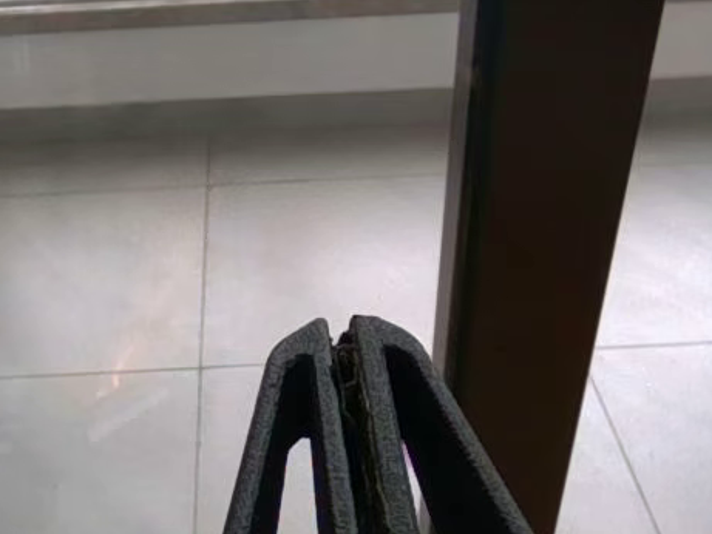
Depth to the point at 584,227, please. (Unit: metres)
Approx. 0.554 metres

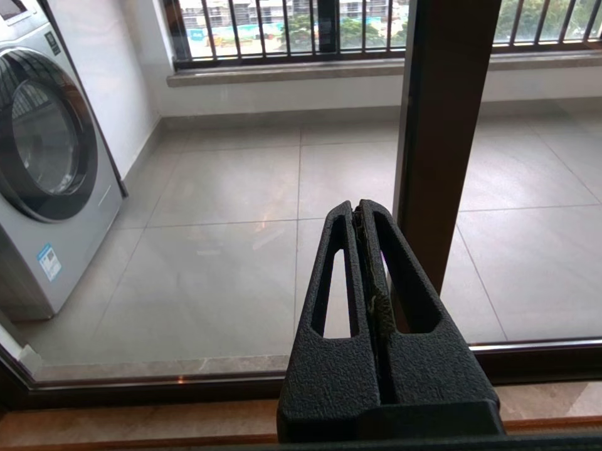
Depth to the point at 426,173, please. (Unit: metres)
Approx. 0.538 metres

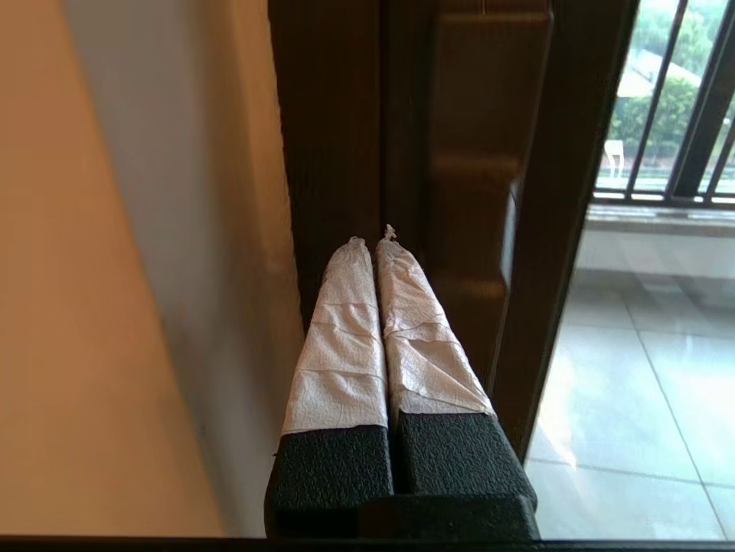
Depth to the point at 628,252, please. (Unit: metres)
Approx. 1.949 metres

